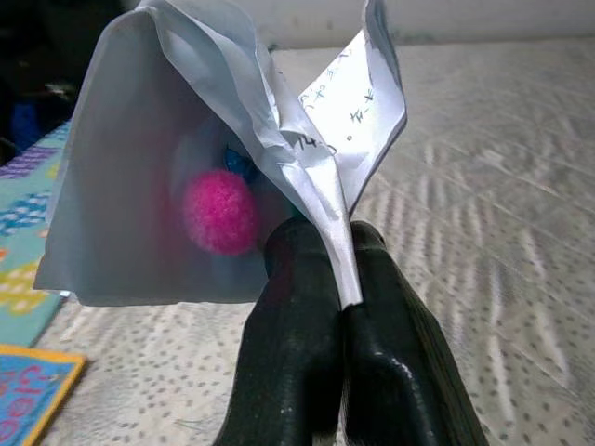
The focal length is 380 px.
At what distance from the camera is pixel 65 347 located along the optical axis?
0.507 metres

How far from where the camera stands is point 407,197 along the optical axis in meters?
0.642

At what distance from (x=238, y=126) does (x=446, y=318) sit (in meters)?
0.445

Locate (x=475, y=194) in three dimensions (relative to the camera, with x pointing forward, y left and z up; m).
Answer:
(0.625, -0.298, 0.042)

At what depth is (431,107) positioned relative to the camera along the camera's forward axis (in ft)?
2.848

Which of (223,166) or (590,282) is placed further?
(590,282)

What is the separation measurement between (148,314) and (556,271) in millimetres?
550

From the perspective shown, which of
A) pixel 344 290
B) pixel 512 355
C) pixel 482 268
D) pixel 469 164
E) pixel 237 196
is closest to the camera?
pixel 344 290

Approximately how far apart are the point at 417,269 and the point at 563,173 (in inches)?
13.61

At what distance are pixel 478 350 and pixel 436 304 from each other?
0.072 metres

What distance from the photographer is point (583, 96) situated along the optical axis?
823 mm

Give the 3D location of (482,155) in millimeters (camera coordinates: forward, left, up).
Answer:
(706, -349, 121)

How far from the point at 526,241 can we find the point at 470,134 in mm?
307

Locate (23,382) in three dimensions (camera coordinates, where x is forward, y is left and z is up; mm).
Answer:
(464, 332, -198)

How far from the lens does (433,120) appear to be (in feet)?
2.704

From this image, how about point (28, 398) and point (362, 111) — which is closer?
point (362, 111)

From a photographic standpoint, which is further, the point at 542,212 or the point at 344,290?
the point at 542,212

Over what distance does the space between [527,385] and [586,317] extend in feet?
0.404

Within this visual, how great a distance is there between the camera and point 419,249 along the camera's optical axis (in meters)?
0.549

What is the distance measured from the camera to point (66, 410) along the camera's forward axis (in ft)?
1.443

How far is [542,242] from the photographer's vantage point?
0.531 m

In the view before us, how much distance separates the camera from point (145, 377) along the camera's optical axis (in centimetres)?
45.4

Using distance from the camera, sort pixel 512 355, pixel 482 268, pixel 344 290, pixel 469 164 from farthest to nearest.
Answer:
pixel 469 164 > pixel 482 268 > pixel 512 355 > pixel 344 290
